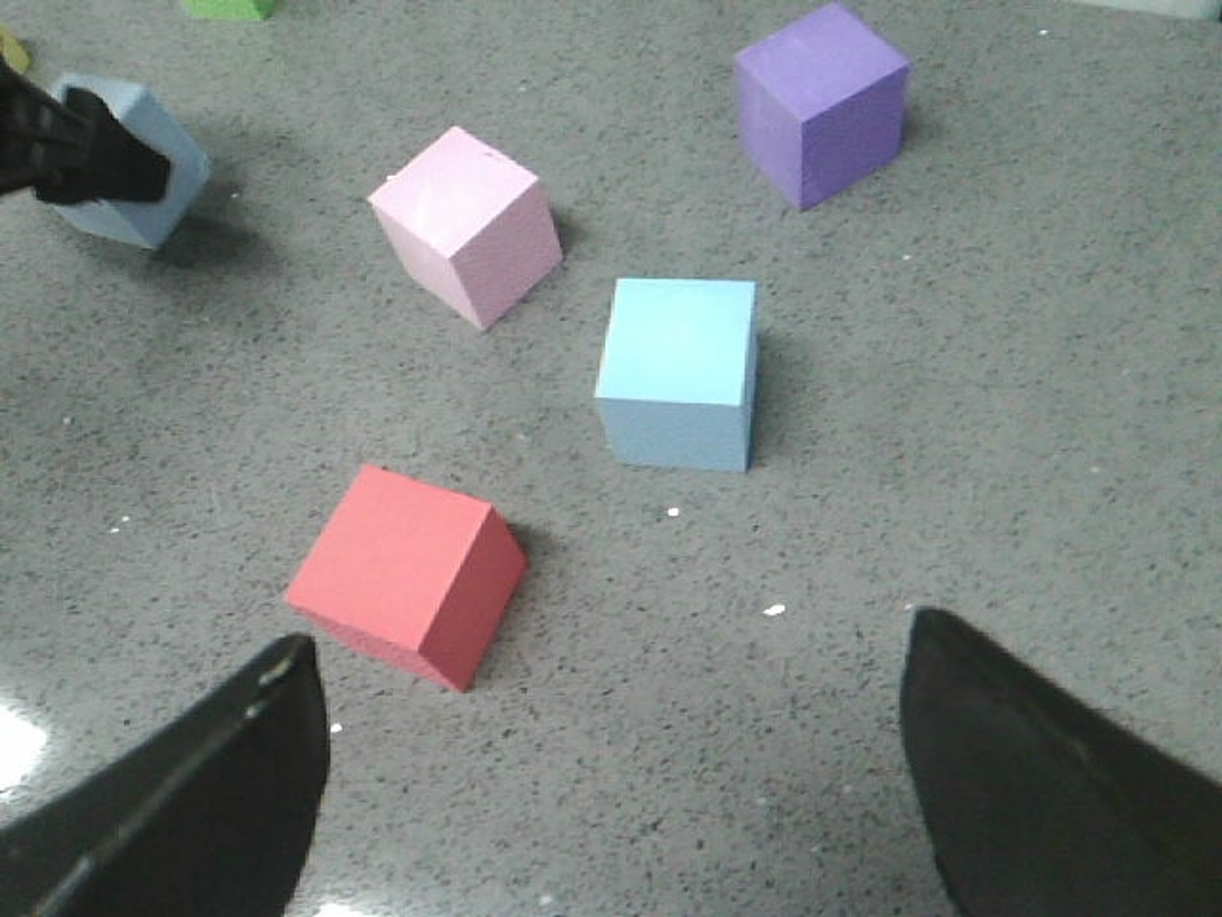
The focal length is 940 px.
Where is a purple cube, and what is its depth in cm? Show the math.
Location: (821, 85)
Opposite edges: (743, 146), (903, 57)
Apparent span = sqrt((903 - 743)**2 + (146 - 57)**2) = 183 px
True span ~ 9.0 cm
Depth = focal length * true span / apparent span = 940 * 9.0 / 183 = 46.2 cm
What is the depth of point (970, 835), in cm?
9.8
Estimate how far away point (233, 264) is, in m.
0.534
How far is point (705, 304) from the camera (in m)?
0.392
